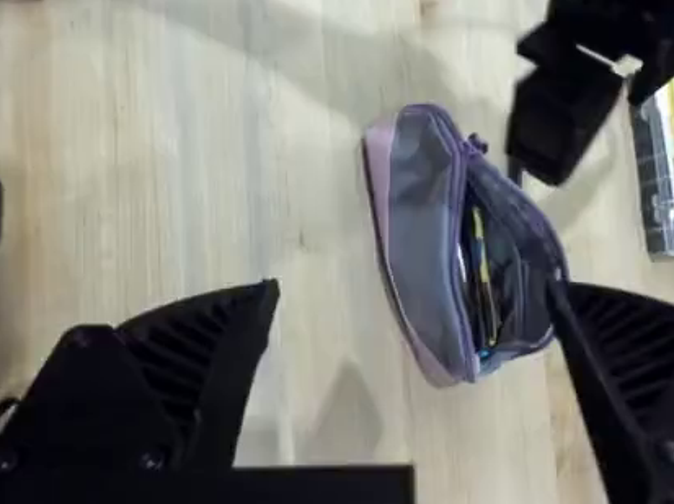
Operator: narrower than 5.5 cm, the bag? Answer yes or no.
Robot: no
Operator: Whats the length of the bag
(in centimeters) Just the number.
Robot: 21.4
